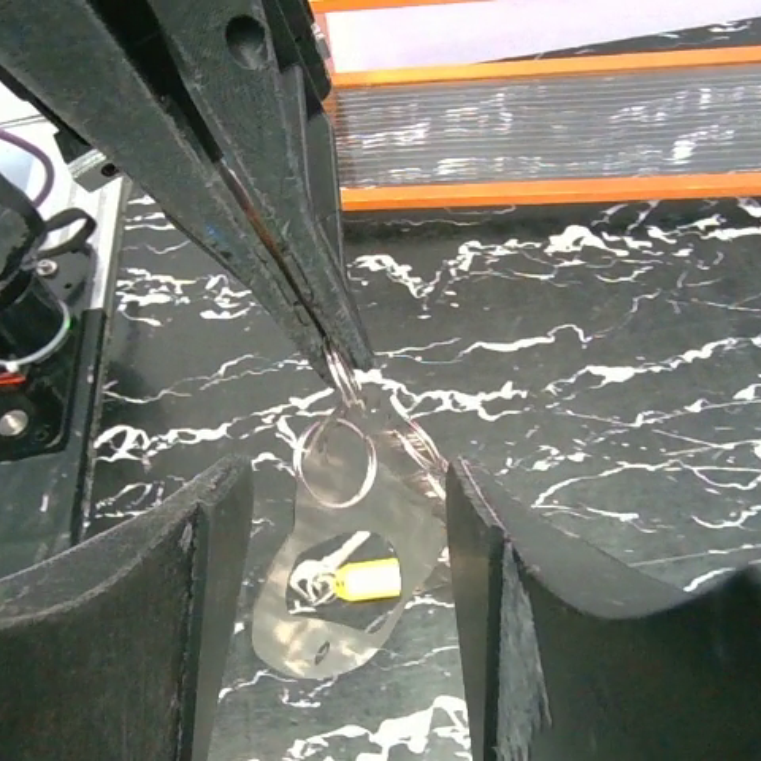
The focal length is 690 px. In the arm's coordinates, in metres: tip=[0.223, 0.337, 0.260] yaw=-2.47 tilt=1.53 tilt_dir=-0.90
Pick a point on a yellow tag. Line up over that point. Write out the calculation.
Yellow tag: at (368, 579)
Going straight down, the gripper lands at: (413, 720)
Gap right in the picture: about -0.021 m
Gap up in the picture: about 0.073 m
Picture right, in the arm's axes = (cos(yaw), sin(yaw)) = (cos(-2.47), sin(-2.47)) = (-0.783, -0.622)
Picture up, in the arm's axes = (-sin(yaw), cos(yaw)) = (0.622, -0.783)
Move = gap right * picture right + gap up * picture up = -0.021 * (-0.783, -0.622) + 0.073 * (0.622, -0.783) = (0.062, -0.044) m
New position = tip + move = (0.223, 0.337) + (0.062, -0.044) = (0.285, 0.293) m
Distance to move = sqrt(0.062^2 + (-0.044)^2) = 0.076 m
Already lined up (within 0.02 m)? 0.076 >= 0.02, so no
